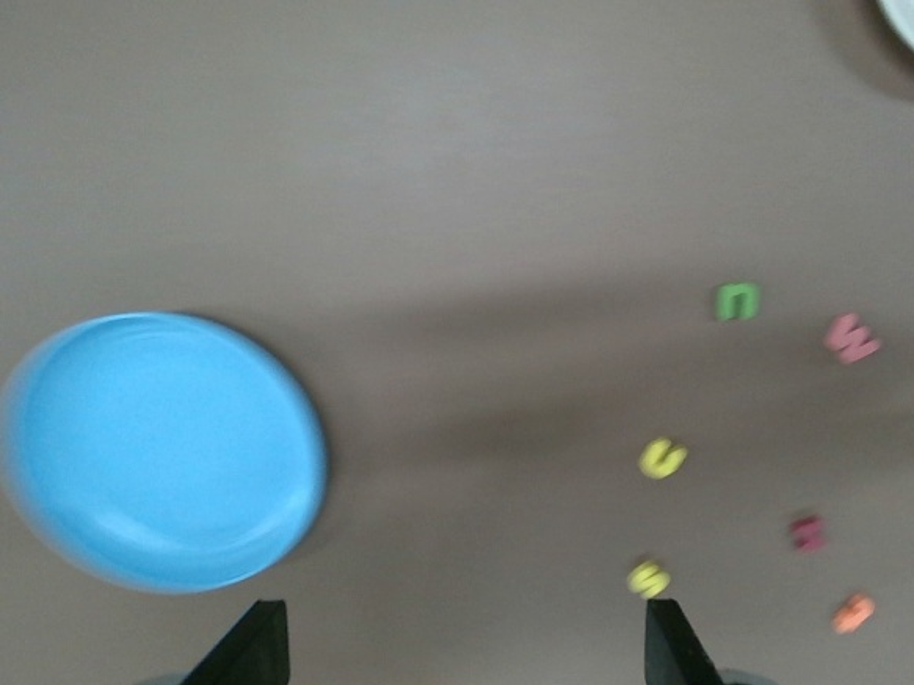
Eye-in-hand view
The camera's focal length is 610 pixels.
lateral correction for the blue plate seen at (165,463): Left
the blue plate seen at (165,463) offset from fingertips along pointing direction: 25.3 centimetres
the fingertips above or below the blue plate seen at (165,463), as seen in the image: Below
